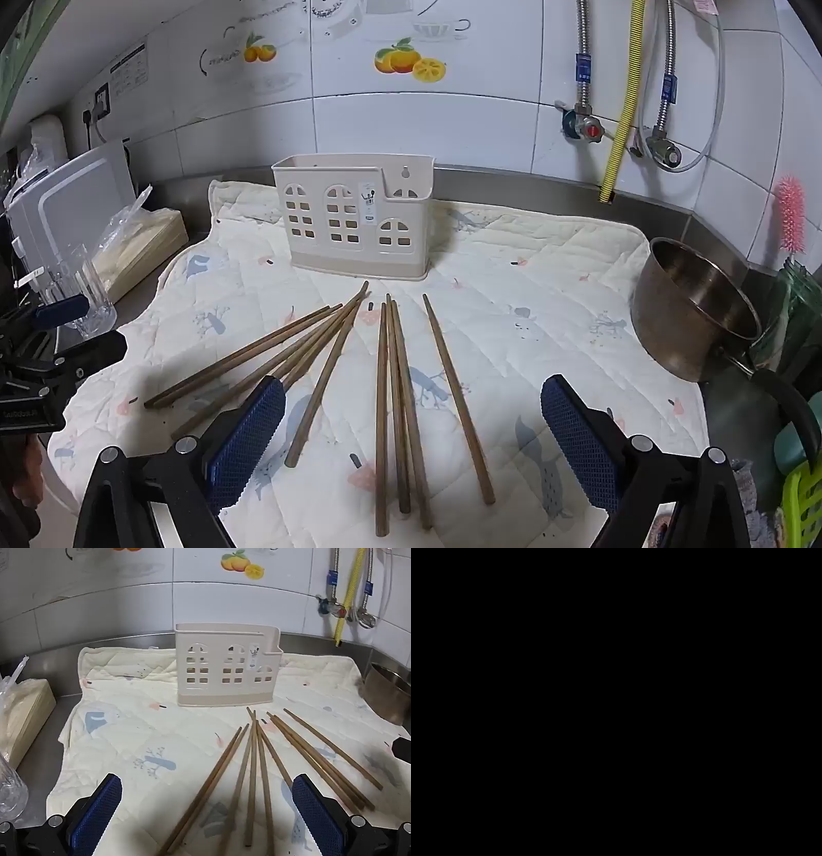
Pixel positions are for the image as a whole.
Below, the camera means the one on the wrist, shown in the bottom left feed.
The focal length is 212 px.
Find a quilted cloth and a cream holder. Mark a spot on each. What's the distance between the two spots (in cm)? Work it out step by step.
Quilted cloth: pixel (136, 734), depth ~ 32.1 cm
Cream holder: pixel (225, 666), depth ~ 35.0 cm
Difference across the image ~ 18.3 cm
Depth difference = 35.0 - 32.1 = 2.9 cm
Straight-line distance = sqrt(difference across the image**2 + depth difference**2) = sqrt(18.3**2 + 2.9**2) = 18.5 cm
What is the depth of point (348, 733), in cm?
34.0
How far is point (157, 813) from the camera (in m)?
0.218
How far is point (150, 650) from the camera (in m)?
0.401
